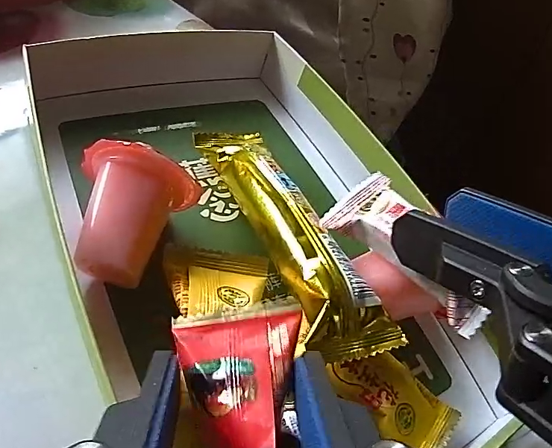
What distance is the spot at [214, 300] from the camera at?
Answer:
The camera is 151 millimeters from the spot at [214, 300].
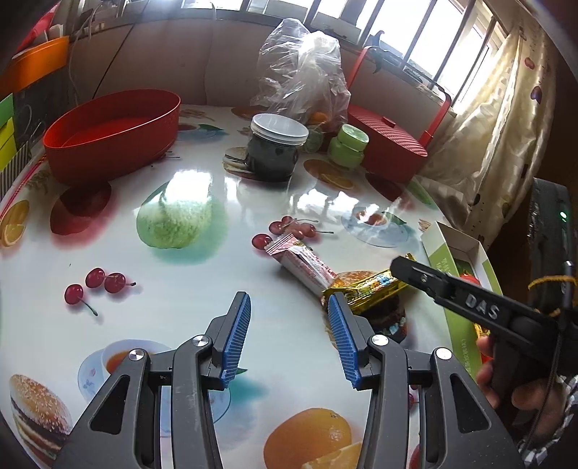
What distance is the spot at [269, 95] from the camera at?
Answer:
The camera is 289 millimeters from the spot at [269, 95].
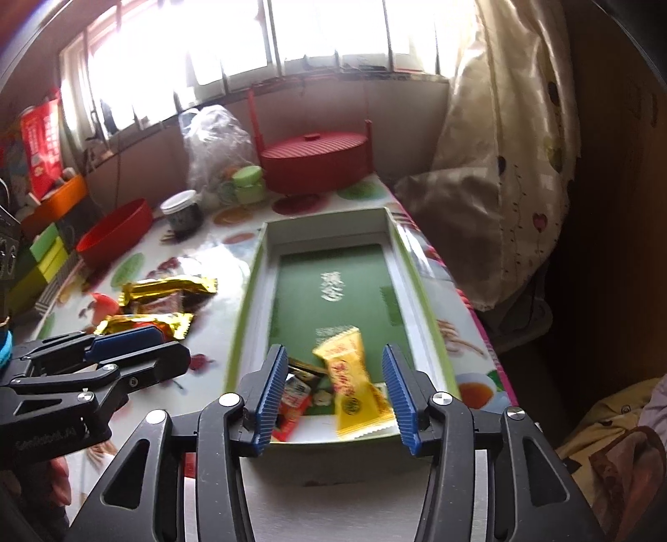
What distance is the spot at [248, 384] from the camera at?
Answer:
The camera is 87 millimeters from the spot at [248, 384].
